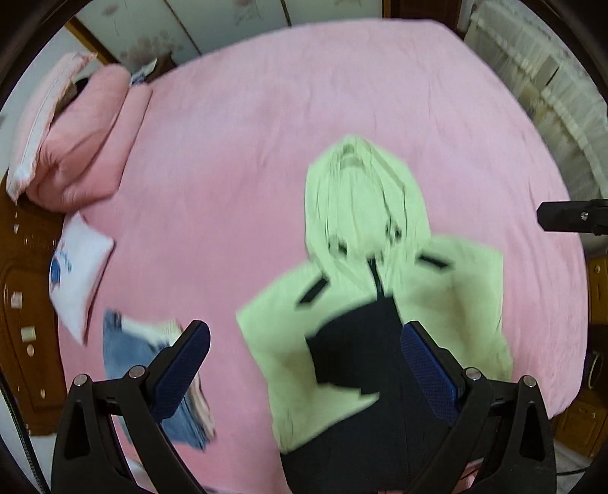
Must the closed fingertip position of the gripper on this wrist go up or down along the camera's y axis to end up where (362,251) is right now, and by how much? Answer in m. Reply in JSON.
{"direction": "up", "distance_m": 0.045}

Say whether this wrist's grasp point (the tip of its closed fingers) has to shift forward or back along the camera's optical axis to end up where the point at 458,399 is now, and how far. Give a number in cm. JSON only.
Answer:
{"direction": "back", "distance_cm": 7.7}

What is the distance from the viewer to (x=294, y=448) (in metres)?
0.400

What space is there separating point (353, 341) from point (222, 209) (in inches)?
16.53

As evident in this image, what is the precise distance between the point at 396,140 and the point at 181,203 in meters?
0.585

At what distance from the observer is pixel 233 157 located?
0.568 metres

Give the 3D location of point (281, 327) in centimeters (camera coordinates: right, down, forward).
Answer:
(-4.4, 14.2, 45.4)

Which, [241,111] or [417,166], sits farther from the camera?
[241,111]

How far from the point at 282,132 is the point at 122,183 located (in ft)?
2.110

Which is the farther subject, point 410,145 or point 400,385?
point 410,145

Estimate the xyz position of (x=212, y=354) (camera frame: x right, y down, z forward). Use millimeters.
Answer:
(-206, 223, 475)

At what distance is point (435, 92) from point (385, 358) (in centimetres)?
74.6

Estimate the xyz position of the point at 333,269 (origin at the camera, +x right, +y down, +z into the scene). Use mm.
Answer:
(58, 25, 449)

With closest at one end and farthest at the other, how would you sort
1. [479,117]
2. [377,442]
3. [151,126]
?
[377,442] → [479,117] → [151,126]

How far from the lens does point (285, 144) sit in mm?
547

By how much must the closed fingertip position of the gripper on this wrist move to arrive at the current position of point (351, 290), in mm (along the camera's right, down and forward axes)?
(93, 31, 313)

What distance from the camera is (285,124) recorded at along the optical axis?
0.561 meters

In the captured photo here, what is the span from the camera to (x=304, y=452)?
39.6 centimetres

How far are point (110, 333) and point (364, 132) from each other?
2.767 ft

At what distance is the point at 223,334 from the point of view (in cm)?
47.9

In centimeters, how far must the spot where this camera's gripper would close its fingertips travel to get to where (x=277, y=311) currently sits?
34.4

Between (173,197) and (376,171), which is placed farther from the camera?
(173,197)

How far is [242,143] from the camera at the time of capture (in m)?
0.573

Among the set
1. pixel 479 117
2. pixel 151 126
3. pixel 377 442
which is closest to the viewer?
pixel 377 442

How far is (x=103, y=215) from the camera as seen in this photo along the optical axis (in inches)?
25.36

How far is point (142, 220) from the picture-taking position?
0.589 metres

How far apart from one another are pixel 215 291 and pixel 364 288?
0.323 m
